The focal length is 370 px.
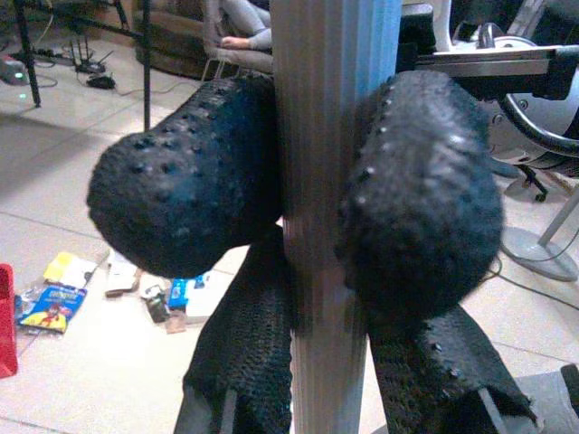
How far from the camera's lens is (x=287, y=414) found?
62 mm

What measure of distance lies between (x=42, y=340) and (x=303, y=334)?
102.2cm

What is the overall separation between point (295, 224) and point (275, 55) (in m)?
0.031

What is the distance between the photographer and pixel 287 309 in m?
0.072

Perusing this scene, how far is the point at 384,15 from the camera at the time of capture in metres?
0.055

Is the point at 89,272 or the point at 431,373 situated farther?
the point at 89,272

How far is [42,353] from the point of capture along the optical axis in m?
0.847

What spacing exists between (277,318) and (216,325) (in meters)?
0.012

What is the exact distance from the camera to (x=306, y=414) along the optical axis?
0.351 ft

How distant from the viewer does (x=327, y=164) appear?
0.205 feet

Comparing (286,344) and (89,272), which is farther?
(89,272)

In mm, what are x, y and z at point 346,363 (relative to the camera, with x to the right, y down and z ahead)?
(15, 38, 92)

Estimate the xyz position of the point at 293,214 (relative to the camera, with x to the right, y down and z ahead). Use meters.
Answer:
(0.001, 0.000, 0.070)

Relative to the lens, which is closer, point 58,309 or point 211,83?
point 211,83

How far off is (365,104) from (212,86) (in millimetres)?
26

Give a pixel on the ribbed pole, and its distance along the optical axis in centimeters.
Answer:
(336,182), 6.5 centimeters

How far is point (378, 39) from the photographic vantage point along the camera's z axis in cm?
5.6

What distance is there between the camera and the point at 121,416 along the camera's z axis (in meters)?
0.774
